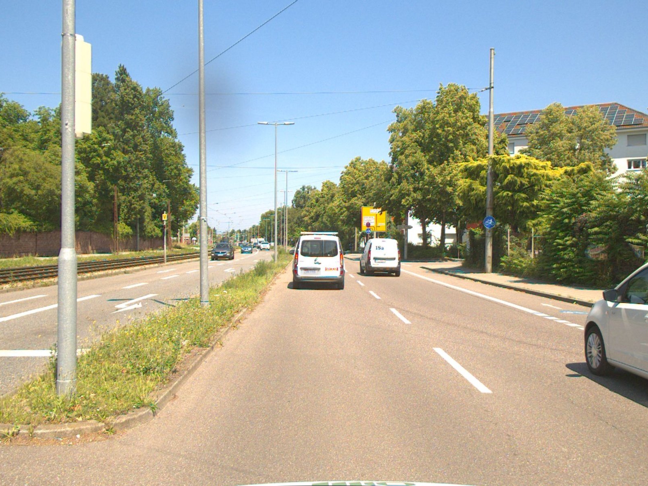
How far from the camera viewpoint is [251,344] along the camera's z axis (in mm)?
10026

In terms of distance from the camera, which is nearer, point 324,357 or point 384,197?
point 324,357

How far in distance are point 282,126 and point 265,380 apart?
116ft

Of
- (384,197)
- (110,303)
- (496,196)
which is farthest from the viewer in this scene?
(384,197)

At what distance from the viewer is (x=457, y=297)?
19740mm

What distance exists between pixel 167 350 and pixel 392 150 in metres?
53.9

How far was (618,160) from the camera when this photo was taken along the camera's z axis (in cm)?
7510

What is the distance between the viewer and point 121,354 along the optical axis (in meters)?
7.93

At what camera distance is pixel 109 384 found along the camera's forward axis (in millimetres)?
6472

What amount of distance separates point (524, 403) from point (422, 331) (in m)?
5.03

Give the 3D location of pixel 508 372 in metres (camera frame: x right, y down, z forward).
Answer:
(2.26, 1.51, 7.97)

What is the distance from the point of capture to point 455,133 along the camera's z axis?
58552 millimetres

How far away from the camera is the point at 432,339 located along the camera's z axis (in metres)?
10.8

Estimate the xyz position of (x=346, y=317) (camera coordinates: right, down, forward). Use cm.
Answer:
(48, 149, 1377)

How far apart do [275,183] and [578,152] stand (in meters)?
34.1

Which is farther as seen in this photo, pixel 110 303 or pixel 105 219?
pixel 105 219

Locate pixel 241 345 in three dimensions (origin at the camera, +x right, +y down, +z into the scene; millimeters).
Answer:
(-1248, 1483, 9979)

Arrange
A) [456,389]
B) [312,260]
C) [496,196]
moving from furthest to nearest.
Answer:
[496,196] > [312,260] > [456,389]

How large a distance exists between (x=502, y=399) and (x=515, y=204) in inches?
1069

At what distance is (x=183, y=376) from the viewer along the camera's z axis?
23.7 feet

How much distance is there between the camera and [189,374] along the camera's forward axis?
735 centimetres

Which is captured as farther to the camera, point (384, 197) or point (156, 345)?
point (384, 197)

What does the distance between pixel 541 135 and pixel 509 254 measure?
117 ft
